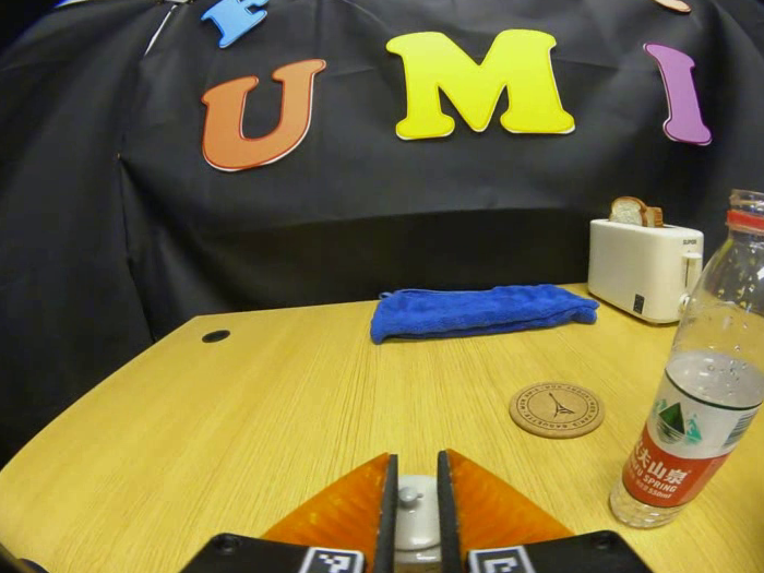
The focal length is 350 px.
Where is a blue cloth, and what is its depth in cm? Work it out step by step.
Location: (418, 312)
Edge pixels: (372, 318), (589, 299)
Span in pixels = sqrt((589 - 372)**2 + (318 - 299)**2) = 218 px
Physical span ~ 33.9 cm
Depth = focal length * physical span / span in pixels = 350 * 33.9 / 218 = 54.4 cm
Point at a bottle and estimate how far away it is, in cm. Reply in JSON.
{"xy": [675, 446], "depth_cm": 12.0}
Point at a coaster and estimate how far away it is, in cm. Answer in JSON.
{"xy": [553, 408], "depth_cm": 28.6}
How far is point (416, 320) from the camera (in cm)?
50.0
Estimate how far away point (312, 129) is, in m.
0.569
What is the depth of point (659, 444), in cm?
12.9
